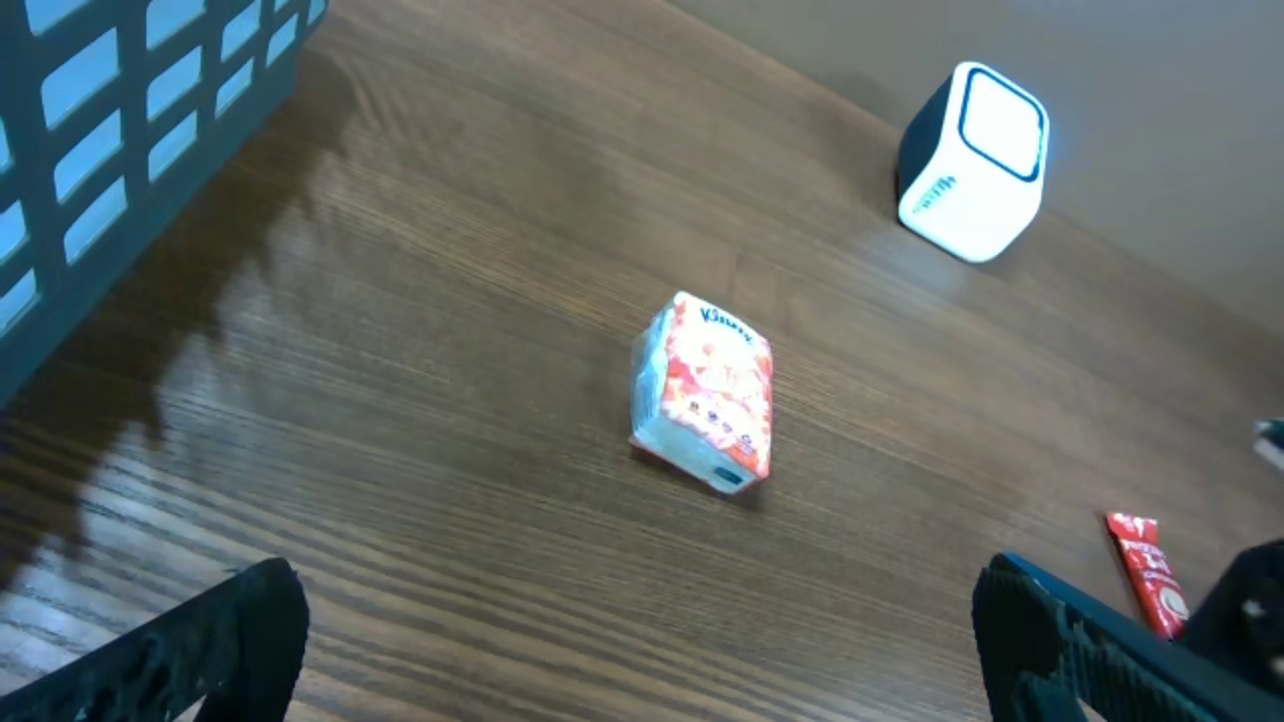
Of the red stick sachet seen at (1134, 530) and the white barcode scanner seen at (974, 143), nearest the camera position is the red stick sachet.
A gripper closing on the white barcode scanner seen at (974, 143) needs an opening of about 110 millimetres.
